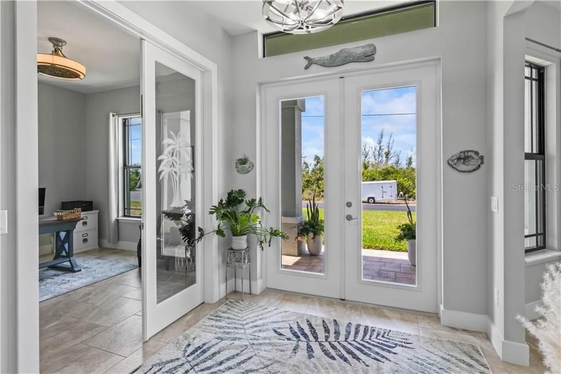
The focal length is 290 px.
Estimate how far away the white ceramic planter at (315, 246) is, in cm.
317.4
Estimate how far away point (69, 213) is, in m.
4.297
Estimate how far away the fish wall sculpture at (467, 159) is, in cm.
246.9
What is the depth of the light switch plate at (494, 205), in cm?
221.5
